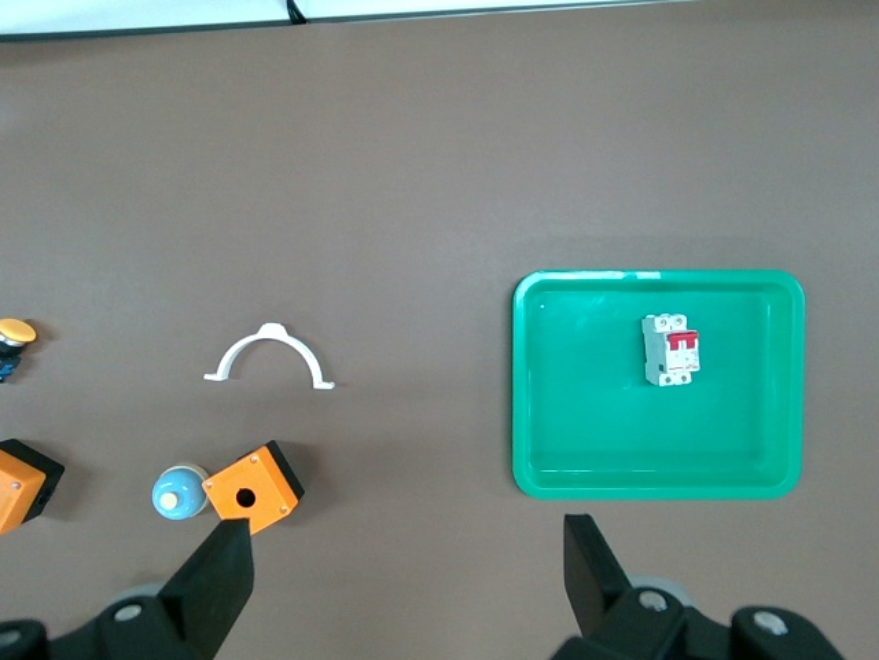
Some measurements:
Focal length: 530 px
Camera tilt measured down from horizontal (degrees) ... 88°
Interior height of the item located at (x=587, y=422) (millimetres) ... 28 mm
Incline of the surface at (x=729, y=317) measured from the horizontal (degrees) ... 1°
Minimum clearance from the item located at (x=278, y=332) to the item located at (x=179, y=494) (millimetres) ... 105 mm
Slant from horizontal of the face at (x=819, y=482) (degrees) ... 0°
